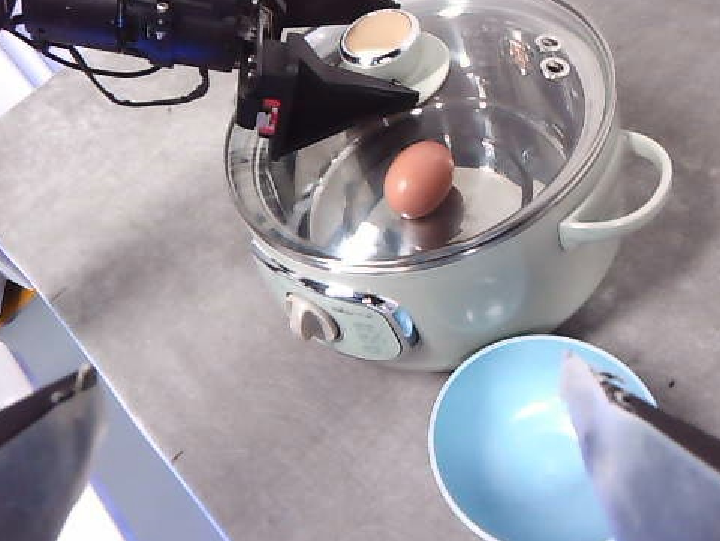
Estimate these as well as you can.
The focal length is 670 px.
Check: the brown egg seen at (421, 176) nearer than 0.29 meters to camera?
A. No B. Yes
A.
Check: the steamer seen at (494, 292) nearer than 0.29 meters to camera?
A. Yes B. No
B.
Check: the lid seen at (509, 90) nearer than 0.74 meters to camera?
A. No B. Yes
B.
